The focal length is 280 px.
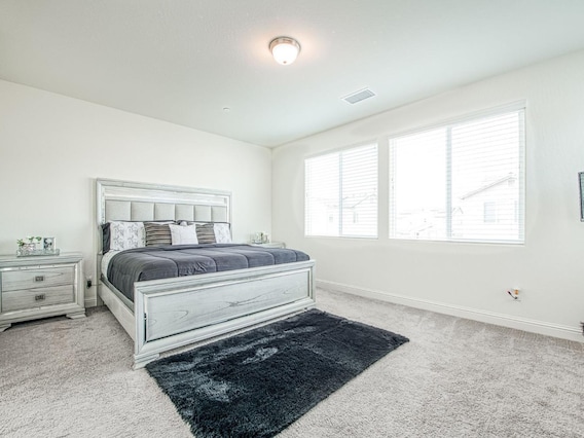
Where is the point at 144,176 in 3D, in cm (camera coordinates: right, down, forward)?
(-213, -62, 417)

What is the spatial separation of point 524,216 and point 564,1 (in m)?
1.74

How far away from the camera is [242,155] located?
5.30m

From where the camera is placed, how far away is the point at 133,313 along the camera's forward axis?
7.34 ft

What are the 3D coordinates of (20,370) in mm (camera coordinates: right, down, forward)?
(-1916, 1073, 2070)

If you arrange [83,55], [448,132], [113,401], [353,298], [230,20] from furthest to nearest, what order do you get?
[353,298], [448,132], [83,55], [230,20], [113,401]

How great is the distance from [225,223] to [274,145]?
191cm

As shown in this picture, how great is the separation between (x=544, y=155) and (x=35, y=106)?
552 cm

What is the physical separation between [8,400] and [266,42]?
10.0 feet

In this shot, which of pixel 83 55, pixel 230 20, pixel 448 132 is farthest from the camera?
pixel 448 132

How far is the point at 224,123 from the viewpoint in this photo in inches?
173

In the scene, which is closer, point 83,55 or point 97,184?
point 83,55

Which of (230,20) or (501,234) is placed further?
(501,234)

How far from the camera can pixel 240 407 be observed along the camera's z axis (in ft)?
5.22

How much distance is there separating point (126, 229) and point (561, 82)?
4.99 meters

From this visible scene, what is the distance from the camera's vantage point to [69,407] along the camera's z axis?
1.64 metres

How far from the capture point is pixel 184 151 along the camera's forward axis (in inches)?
180

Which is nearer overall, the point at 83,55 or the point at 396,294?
the point at 83,55

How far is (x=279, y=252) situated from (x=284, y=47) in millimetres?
1970

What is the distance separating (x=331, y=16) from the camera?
212cm

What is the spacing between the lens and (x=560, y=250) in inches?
97.2

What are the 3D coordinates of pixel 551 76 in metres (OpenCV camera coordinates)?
(2.46, -1.34, 2.53)

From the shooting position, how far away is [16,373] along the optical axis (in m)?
2.03
